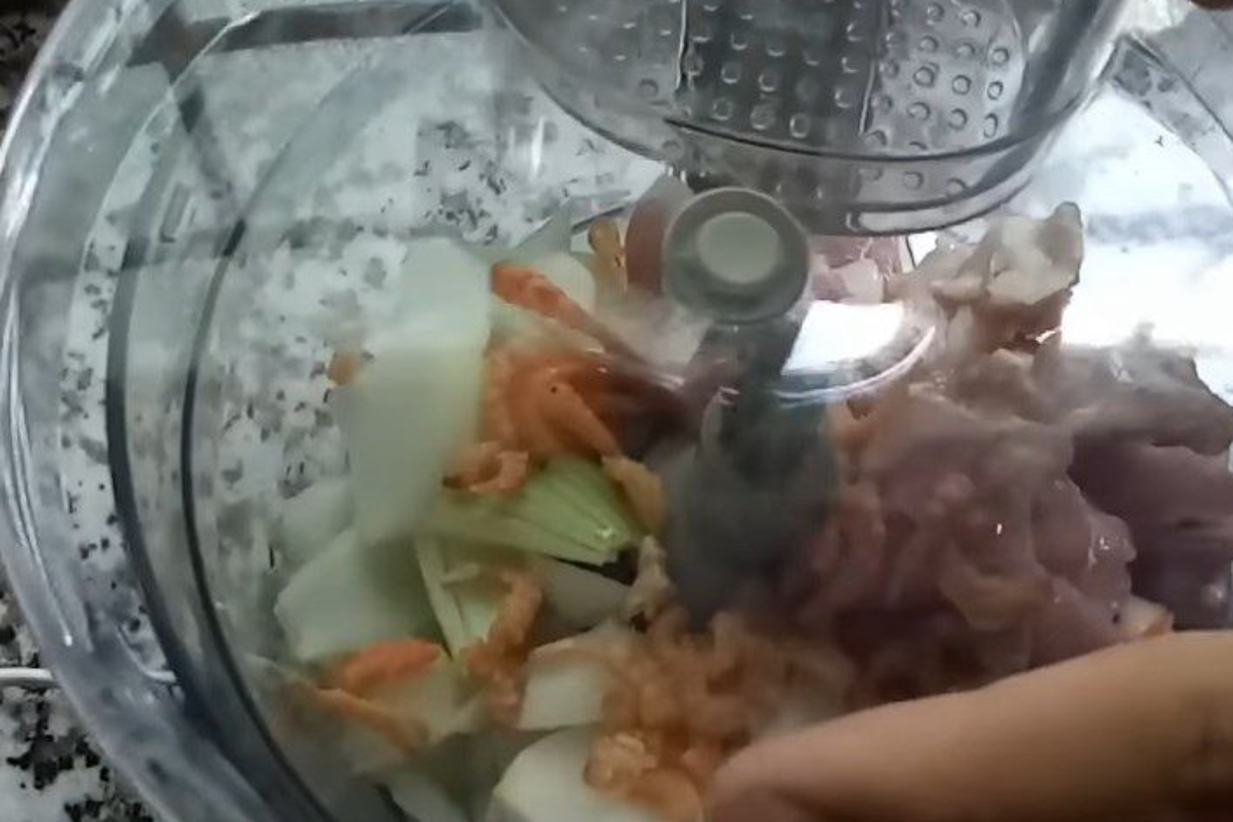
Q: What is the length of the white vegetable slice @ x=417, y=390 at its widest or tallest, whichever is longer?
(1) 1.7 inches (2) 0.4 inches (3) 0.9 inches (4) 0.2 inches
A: (1) 1.7 inches
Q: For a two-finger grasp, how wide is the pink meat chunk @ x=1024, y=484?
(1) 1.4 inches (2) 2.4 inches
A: (2) 2.4 inches
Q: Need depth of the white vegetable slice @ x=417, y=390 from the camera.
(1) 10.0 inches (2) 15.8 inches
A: (2) 15.8 inches
